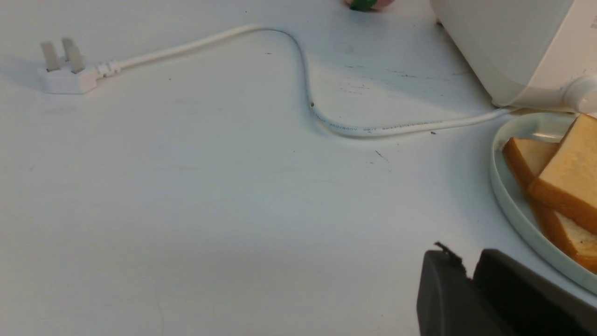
Q1. From this vantage point, how far off is the plate seen at (512, 206), in centimeters? Return JSON.
A1. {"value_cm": 28.7}

Q2. Is it the case that the point at (359, 39) lies farther from the camera than the point at (247, 125)? Return JSON.
A2. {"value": true}

Q3. what is distance of the point at (534, 214) to the camera
[centimeters] Return JSON.
A3. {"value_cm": 29.6}

Q4. Tell me the distance from the viewpoint to the point at (190, 58). [centimeters] Return JSON.
A4. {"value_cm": 37.5}

Q5. Let me know whether the point at (469, 103) is farther from the camera than 100 cm. Return JSON.
A5. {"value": false}

